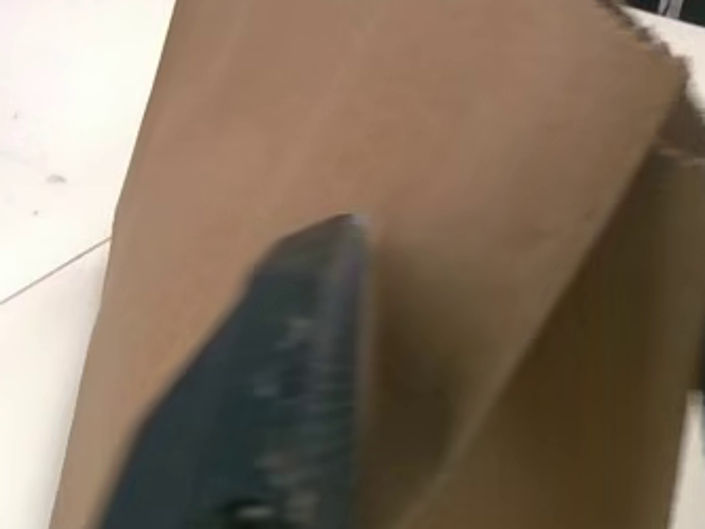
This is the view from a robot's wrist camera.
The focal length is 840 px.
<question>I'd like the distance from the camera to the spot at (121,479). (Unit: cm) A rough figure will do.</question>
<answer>About 7 centimetres</answer>
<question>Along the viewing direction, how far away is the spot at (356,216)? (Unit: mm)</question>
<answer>About 99 millimetres</answer>
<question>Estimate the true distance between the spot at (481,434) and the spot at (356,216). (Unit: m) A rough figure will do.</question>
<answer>About 0.03 metres</answer>
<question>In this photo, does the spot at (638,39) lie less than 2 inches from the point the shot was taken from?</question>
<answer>No</answer>
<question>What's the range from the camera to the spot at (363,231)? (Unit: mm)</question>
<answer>About 90 millimetres</answer>
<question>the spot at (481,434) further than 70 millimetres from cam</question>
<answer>Yes</answer>
